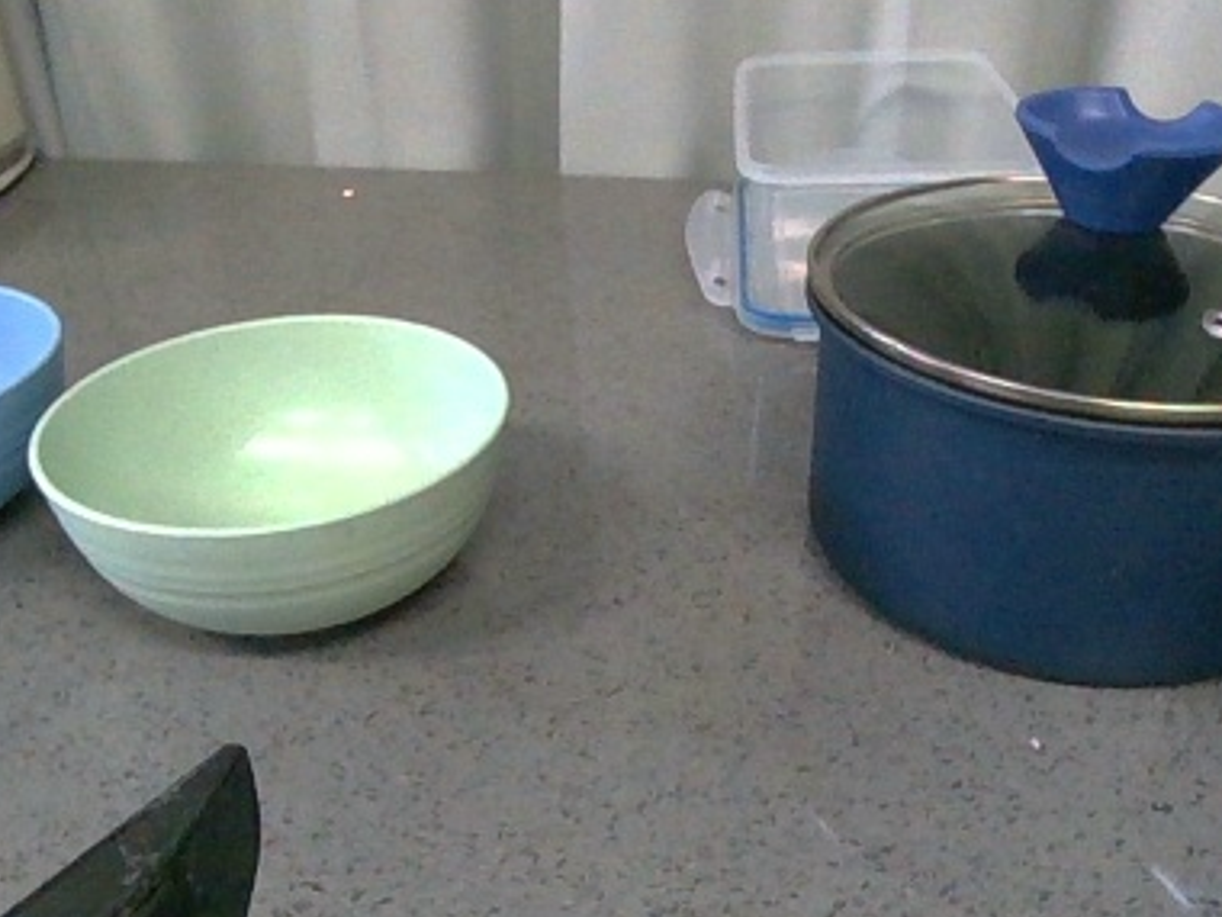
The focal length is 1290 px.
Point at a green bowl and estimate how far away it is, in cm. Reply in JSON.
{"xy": [271, 477], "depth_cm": 41.8}
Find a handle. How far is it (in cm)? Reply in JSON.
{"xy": [1120, 165], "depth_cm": 32.4}
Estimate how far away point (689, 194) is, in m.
0.708
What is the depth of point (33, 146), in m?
0.767
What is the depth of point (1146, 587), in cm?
32.2
